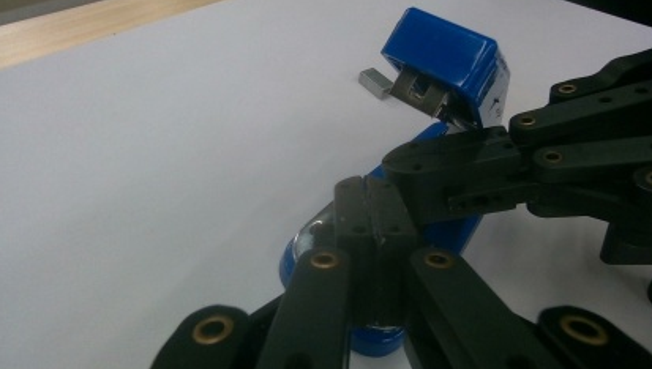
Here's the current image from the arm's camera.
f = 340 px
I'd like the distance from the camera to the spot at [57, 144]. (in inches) It's about 6.9 inches away.
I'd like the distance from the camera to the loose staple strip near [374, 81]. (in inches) It's about 9.0 inches away.
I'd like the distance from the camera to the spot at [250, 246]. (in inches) It's about 5.9 inches away.
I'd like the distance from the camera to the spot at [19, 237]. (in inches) It's about 5.5 inches away.
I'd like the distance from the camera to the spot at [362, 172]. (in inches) It's about 7.3 inches away.
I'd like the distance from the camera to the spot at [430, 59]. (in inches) It's about 3.5 inches away.
